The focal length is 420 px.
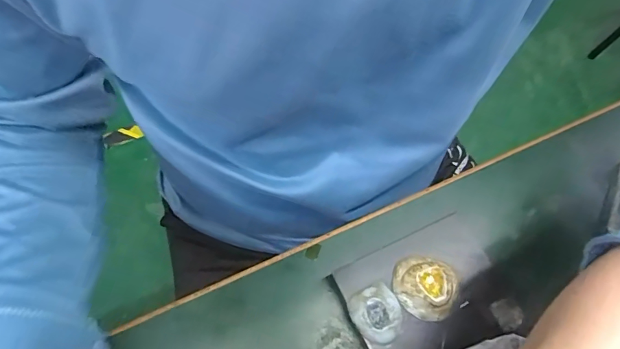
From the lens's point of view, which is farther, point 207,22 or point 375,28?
point 375,28

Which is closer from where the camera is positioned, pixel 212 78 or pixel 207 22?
pixel 207 22

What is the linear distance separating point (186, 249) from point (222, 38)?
13.76 inches

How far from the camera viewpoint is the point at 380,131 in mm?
313

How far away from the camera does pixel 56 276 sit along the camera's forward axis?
264 mm

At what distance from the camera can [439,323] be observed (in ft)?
0.896

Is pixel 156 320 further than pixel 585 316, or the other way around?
pixel 156 320

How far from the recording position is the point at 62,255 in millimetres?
271

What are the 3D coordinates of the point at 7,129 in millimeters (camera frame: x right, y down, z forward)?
(-206, -30, 286)

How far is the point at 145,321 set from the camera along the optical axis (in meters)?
0.292

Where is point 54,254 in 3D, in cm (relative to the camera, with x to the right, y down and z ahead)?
(-16.2, 5.0, 26.7)

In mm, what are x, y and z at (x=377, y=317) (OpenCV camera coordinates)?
(44, 93, 274)

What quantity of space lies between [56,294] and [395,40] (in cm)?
25.4

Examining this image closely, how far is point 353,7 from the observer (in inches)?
8.44

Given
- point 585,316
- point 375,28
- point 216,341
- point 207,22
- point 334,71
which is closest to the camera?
point 585,316

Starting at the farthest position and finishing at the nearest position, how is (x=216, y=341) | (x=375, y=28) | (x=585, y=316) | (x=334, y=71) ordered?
(x=216, y=341), (x=334, y=71), (x=375, y=28), (x=585, y=316)

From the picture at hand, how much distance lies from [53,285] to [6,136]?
10.9 cm

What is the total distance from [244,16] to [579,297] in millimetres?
183

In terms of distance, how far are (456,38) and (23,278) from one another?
11.44 inches

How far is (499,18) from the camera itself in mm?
235

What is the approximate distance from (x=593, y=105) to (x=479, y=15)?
1333mm

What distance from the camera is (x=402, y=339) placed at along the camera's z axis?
269 mm

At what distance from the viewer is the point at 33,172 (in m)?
0.288
